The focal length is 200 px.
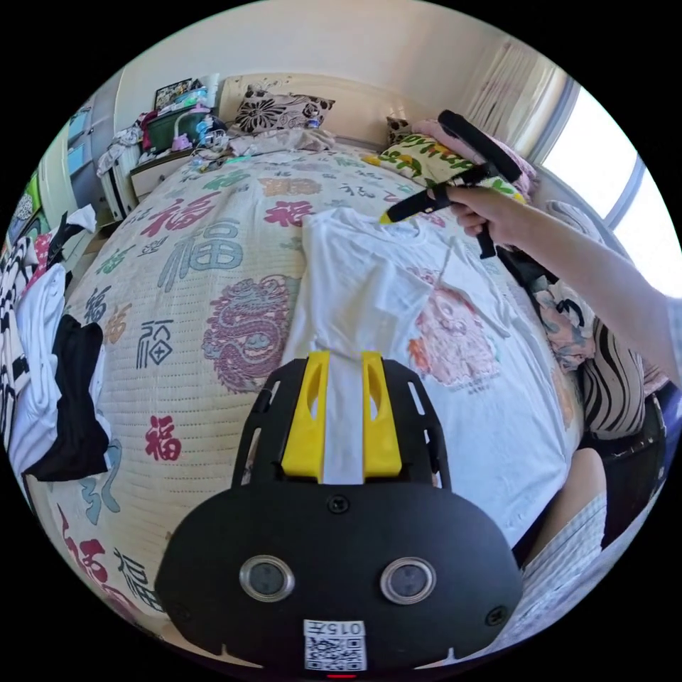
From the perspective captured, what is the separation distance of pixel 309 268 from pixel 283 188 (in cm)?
36.1

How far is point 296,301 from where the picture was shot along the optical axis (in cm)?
25.8

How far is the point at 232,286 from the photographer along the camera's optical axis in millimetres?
245

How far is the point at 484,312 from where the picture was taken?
0.34 metres

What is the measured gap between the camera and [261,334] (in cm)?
22.5

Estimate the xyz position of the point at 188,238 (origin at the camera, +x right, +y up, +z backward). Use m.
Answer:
(-0.286, 0.202, -0.268)

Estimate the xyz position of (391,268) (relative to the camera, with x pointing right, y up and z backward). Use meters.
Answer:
(0.086, 0.141, -0.331)

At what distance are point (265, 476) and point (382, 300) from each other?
27.4 centimetres

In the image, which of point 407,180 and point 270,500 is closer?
point 270,500

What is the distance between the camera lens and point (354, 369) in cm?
23.0

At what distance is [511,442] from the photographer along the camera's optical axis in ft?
0.73

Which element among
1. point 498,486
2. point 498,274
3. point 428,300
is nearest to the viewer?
point 498,486

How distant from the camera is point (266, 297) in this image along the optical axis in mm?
250

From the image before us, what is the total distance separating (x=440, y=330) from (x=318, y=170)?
74.0cm

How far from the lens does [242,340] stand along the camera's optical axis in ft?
0.71

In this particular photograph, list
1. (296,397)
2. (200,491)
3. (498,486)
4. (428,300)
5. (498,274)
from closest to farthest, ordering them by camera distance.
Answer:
1. (296,397)
2. (200,491)
3. (498,486)
4. (428,300)
5. (498,274)

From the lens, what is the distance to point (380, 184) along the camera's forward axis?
1.945ft

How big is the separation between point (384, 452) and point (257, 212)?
0.46 m

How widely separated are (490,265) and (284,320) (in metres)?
0.62

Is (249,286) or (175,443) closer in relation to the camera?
(175,443)

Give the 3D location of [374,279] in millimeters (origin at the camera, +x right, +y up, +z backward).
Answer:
(51, 110, -307)

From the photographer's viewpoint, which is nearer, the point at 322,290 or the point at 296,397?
the point at 296,397

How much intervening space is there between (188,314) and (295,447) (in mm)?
245
